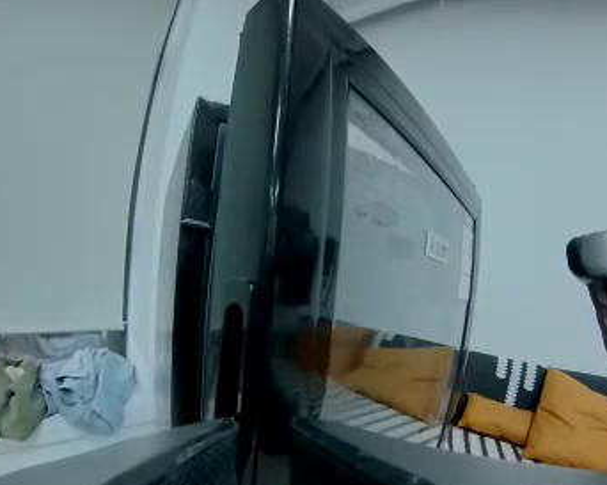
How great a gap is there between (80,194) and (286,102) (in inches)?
43.26

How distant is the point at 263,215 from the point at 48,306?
3.669ft

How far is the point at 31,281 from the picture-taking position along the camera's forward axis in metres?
0.659

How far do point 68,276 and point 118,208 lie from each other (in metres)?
0.335

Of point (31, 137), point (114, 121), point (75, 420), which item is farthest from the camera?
point (114, 121)

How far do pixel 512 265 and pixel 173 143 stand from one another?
4.961 feet

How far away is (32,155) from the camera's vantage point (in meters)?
0.670

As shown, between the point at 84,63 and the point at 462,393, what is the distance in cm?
210.8

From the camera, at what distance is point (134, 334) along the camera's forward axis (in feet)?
2.940

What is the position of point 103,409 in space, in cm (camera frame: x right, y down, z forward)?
(-65.1, 53.9, 62.1)

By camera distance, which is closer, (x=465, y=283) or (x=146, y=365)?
(x=465, y=283)

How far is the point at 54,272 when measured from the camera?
2.391ft

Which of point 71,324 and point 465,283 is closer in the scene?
point 465,283

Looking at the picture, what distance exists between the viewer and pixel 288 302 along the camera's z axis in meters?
0.101

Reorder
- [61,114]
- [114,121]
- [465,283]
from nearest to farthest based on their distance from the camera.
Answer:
[465,283] → [61,114] → [114,121]

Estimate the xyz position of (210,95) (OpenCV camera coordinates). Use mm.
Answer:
(-369, -630, 1030)

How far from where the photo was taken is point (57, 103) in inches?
28.61

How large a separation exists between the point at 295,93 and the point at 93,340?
1346 mm

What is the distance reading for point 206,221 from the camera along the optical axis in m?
0.167

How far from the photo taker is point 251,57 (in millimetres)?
114

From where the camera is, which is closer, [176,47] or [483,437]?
[483,437]

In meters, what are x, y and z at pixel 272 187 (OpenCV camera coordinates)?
(-0.012, -0.021, 0.103)

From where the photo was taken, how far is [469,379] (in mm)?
1007
